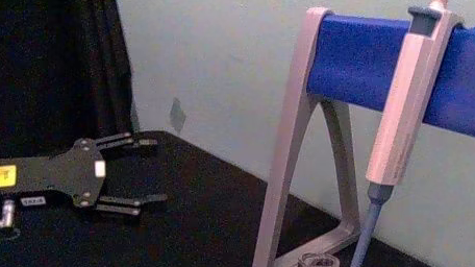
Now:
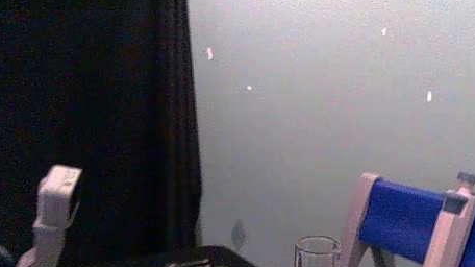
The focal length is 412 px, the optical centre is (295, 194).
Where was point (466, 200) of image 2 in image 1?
[438, 16]
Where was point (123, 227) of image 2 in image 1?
[43, 117]
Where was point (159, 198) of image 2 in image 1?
[82, 80]
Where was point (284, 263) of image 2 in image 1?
[230, 141]
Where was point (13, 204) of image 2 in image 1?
out of view
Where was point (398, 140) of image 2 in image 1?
out of view
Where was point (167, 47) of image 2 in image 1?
out of view
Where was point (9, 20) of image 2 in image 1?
out of view
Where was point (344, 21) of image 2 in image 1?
out of view
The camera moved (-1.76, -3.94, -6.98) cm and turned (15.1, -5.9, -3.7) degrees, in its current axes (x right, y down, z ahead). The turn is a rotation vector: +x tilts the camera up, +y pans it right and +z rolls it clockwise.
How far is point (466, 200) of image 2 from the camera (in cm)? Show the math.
Match in image 1: (438, 16)
Lens distortion: small
Corrected for the turn = (438, 16) rotated by (-15.1, 5.9, 3.7) degrees = (483, 140)
Shift in y = 140 - 200 = -60 px
Pixels from centre = 140 - 194 = -54 px
Depth = (focal length * move down - pixels from centre * move ahead) / shift = (412 * (-3.94) - (-54) * (-6.98)) / (-60) = (-1623.28 - 376.92) / (-60) = -2000.2 / (-60) = 33.3 cm
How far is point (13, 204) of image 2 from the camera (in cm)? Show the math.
Match in image 1: out of view, so can't triangulate
Depth by eye ~ 87.6 cm
